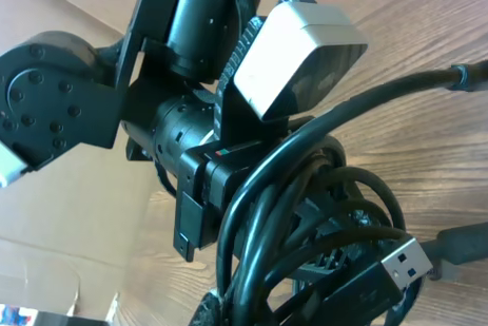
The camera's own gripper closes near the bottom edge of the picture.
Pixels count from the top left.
State whether the flat silver-mouthed USB plug seen at (402, 259) appears left or right of the gripper. Answer in a sentence.
Relative to my fingers, the flat silver-mouthed USB plug seen at (402, 259) is on my right.
How far ahead along the tool axis is the flat silver-mouthed USB plug seen at (402, 259) from the TCP, in m? Answer in a sentence.
Moving straight along its axis, the tool tip reaches the level of the flat silver-mouthed USB plug seen at (402, 259) after 0.043 meters.
